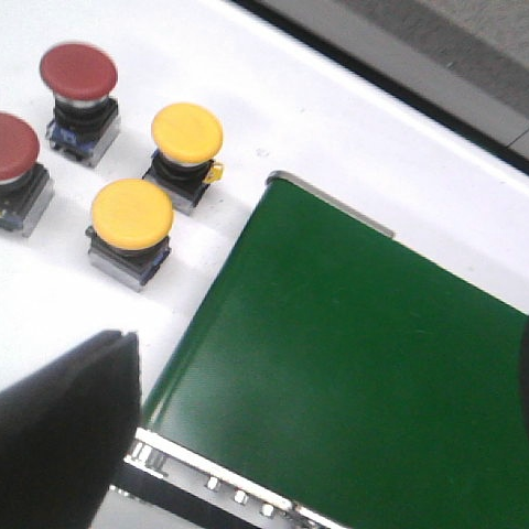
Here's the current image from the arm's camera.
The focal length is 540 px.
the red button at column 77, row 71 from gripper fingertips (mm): 249
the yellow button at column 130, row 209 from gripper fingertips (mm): 189
